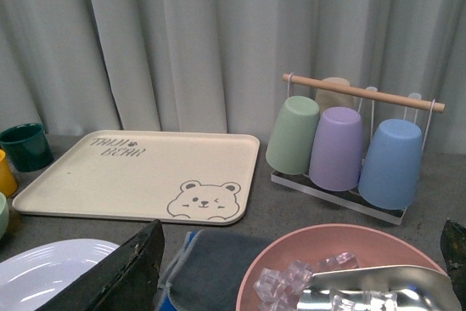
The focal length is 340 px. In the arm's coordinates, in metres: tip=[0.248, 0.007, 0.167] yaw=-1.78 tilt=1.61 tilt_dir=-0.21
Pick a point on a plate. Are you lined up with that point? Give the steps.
Plate: at (32, 276)
Going straight down, the gripper lands: below the image
Error right in the image ~ -0.300 m
Error up in the image ~ 0.212 m
Image right, in the arm's axes = (cos(yaw), sin(yaw)) = (cos(-1.78), sin(-1.78)) = (-0.208, -0.978)
Image up, in the arm's axes = (-sin(yaw), cos(yaw)) = (0.978, -0.208)
Move = error right * image right + error up * image up = -0.300 * (-0.208, -0.978) + 0.212 * (0.978, -0.208) = (0.270, 0.249) m
Target = tip + move = (0.248, 0.007) + (0.270, 0.249) = (0.518, 0.256) m
Length of the move = sqrt(0.270**2 + 0.249**2) = 0.367 m
Lined up (within 0.02 m)? 0.367 >= 0.02, so no
